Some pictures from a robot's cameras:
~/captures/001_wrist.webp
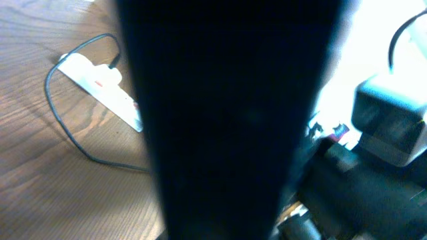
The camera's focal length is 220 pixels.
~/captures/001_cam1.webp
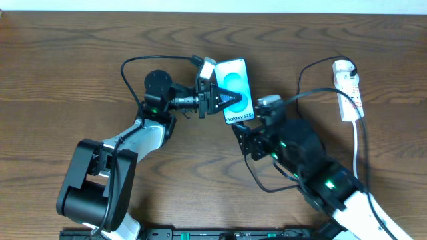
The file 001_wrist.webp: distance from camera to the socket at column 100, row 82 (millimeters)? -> 413
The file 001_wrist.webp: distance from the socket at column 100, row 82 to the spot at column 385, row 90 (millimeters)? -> 432
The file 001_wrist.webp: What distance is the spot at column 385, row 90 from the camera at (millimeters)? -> 121
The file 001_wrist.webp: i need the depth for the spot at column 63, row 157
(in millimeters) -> 307
